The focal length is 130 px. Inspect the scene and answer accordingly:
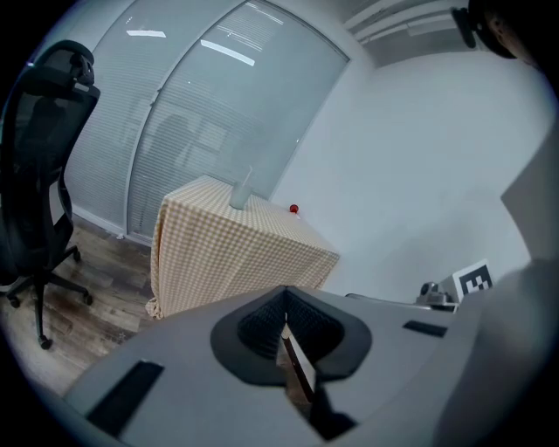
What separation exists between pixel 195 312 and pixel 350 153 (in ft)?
3.05

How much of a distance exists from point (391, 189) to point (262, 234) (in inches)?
23.93

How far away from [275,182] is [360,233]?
706mm

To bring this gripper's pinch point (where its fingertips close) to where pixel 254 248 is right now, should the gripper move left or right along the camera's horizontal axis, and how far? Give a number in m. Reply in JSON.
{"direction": "left", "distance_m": 0.104}

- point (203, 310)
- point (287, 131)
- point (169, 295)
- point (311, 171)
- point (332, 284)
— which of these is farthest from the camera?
point (311, 171)

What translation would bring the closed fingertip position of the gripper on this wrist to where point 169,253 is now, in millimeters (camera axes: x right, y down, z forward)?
(-394, 50, 259)

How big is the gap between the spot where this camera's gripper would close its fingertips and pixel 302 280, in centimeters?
60.4

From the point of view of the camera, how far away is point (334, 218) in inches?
29.81

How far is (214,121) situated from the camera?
684 mm

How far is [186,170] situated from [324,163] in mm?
979

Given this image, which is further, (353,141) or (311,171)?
(311,171)

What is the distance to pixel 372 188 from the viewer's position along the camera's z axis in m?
0.57

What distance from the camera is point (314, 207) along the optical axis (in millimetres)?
912

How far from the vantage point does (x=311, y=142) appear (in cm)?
93.4

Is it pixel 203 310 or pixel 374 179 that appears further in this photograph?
pixel 374 179

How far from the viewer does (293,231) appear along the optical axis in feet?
2.04

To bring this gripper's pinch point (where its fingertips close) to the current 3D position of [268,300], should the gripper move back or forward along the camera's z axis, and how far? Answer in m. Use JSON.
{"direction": "back", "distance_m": 0.028}

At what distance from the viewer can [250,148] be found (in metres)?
0.84

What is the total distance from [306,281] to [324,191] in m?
0.59

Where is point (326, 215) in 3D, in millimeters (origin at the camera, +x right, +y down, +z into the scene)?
(287, -54, 811)

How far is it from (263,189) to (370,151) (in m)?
0.76

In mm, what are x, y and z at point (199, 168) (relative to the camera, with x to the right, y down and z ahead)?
(-564, -380, 791)

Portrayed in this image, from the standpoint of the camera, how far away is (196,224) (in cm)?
36.8

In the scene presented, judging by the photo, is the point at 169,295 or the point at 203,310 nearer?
the point at 203,310

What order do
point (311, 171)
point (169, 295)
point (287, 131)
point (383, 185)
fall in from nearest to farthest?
point (169, 295), point (383, 185), point (287, 131), point (311, 171)

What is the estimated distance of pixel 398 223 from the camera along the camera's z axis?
1.491ft

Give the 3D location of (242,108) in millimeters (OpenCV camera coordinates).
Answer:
(-258, -772, 698)
